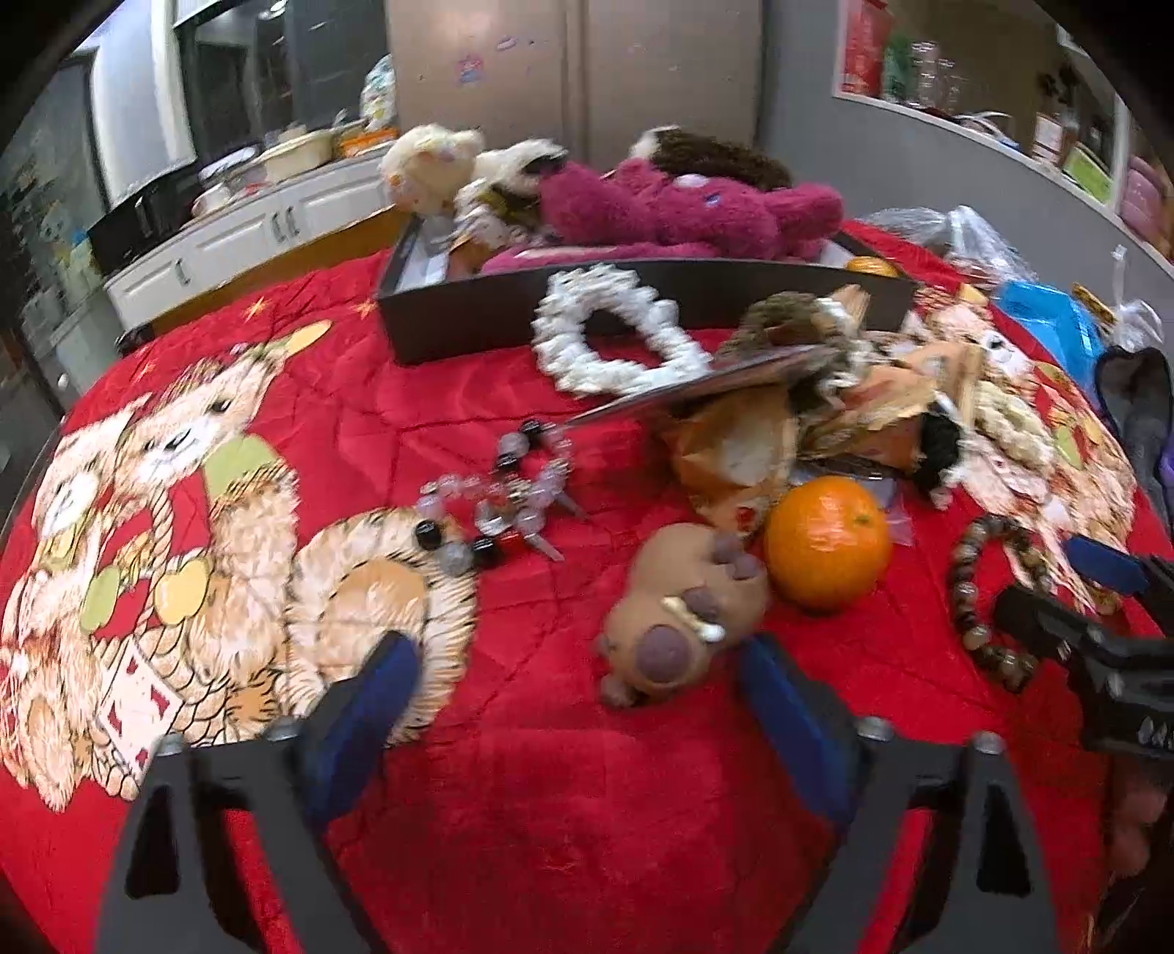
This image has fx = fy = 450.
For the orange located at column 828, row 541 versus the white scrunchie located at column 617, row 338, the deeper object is the white scrunchie.
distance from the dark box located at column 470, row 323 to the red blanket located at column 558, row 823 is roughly 19.0 centimeters
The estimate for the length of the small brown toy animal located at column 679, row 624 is 4.3 centimeters.
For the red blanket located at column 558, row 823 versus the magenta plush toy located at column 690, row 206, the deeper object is the magenta plush toy.
